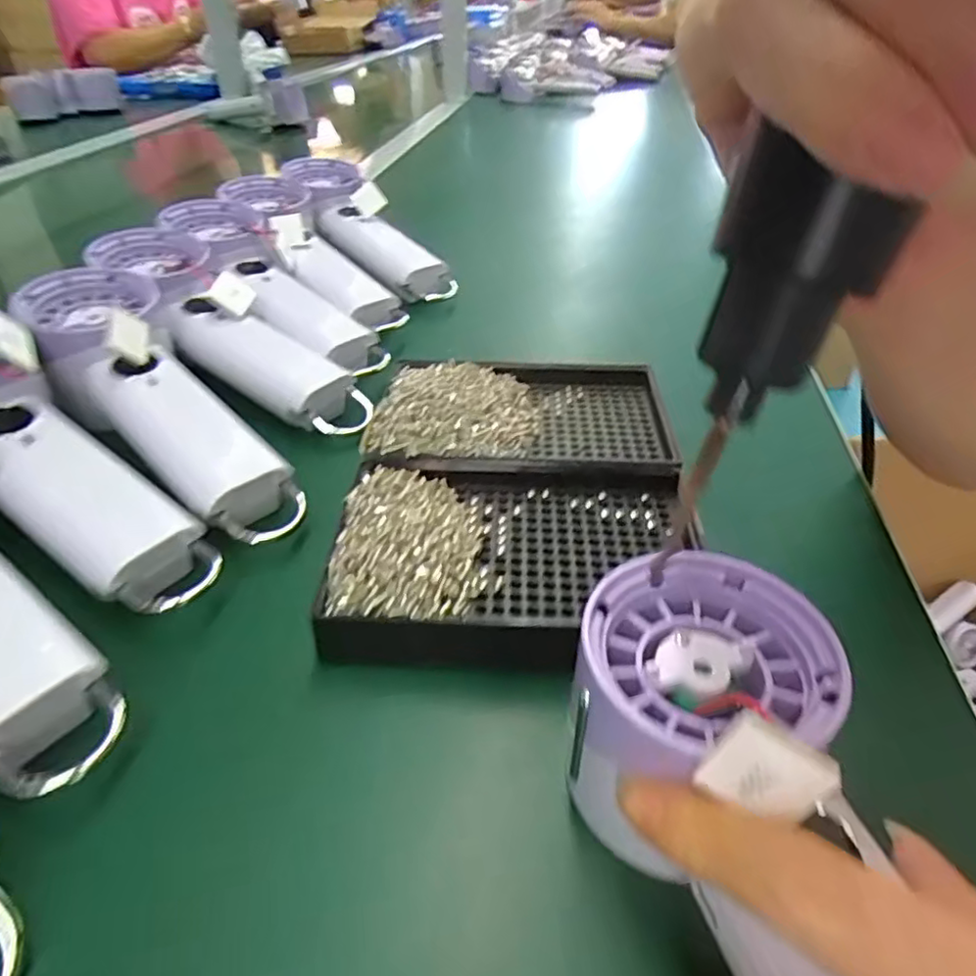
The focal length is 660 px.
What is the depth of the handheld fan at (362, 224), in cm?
49.2
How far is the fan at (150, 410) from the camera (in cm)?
29.7
